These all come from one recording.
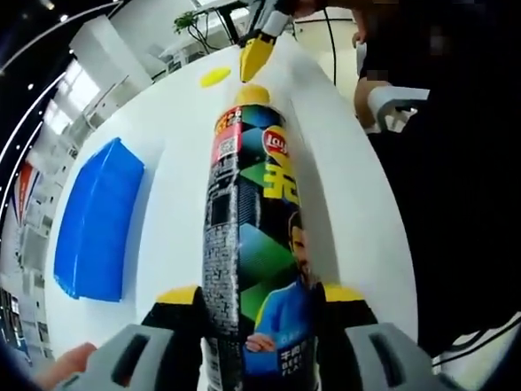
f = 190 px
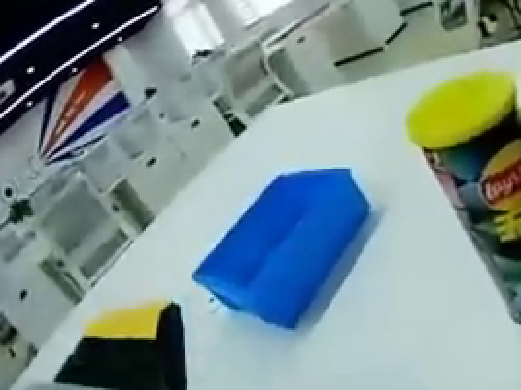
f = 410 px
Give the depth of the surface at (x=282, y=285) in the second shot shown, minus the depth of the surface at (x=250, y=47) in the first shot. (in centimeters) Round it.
32 centimetres
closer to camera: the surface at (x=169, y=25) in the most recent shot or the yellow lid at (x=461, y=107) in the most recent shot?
the yellow lid at (x=461, y=107) in the most recent shot
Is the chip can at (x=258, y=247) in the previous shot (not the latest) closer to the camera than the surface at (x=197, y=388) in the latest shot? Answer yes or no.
yes
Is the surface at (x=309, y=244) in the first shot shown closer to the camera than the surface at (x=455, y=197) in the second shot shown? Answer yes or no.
yes
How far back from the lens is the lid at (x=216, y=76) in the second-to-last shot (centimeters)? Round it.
35 centimetres
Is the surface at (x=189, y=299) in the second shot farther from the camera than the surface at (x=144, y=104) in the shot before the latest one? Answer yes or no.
yes
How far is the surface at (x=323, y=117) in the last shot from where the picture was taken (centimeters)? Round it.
103 centimetres
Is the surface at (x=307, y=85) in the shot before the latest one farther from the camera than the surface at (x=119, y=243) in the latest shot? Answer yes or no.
no
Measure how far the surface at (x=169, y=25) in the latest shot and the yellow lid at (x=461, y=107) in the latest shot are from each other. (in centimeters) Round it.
694 centimetres
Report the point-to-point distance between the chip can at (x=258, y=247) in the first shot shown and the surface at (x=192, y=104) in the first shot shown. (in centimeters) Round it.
33 centimetres
